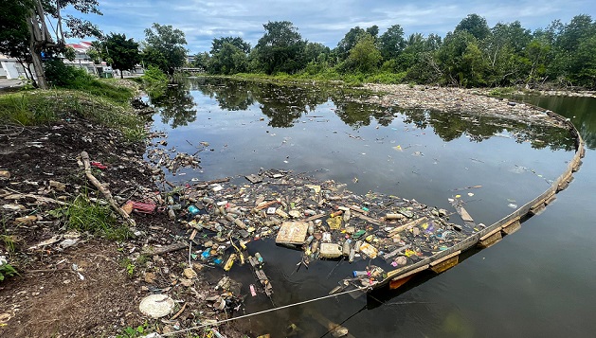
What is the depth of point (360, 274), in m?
4.117
